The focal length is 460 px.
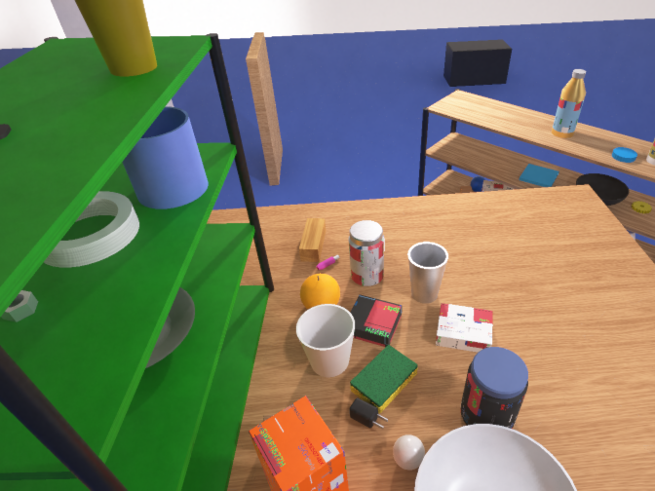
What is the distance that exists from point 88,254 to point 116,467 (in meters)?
0.217

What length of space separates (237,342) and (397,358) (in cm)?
26.9

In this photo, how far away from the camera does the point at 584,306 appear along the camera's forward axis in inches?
30.93

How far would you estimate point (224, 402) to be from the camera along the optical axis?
697 mm

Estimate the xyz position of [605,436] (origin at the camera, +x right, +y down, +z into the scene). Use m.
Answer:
(0.390, 0.269, 0.608)

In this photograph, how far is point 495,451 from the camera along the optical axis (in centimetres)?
58.8

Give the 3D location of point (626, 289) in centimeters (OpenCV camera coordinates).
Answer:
(55.8, 8.4, 80.6)

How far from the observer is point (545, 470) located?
552 mm

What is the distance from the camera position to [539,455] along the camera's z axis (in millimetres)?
558

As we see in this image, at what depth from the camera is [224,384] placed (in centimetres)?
72.1

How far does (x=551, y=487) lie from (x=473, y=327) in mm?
258

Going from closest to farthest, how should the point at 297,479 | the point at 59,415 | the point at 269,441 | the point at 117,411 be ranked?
1. the point at 59,415
2. the point at 117,411
3. the point at 297,479
4. the point at 269,441

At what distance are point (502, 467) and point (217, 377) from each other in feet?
1.427

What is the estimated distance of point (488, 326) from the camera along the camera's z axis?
0.737 m

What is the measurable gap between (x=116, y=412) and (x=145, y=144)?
281mm

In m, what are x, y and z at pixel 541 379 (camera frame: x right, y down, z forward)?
(0.334, 0.210, 0.685)

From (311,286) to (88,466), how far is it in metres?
0.502

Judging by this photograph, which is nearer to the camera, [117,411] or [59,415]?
[59,415]

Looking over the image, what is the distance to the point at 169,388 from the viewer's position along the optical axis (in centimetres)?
55.0

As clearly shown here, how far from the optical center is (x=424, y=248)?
81.0cm

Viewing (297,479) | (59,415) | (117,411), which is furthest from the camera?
(297,479)
